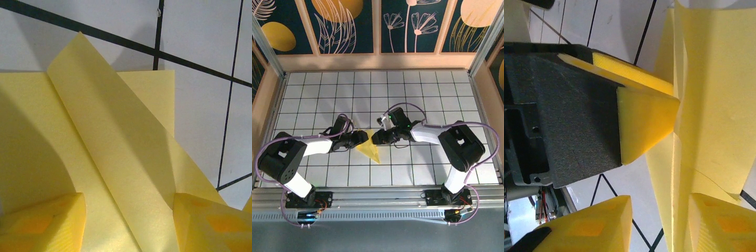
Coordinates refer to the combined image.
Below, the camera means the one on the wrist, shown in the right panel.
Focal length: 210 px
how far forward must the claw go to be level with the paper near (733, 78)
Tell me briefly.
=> Around 5.0 cm forward.
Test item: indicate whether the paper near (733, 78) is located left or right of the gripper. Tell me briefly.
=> Right, I think.
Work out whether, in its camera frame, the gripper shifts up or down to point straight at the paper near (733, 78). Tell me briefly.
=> Should be up.
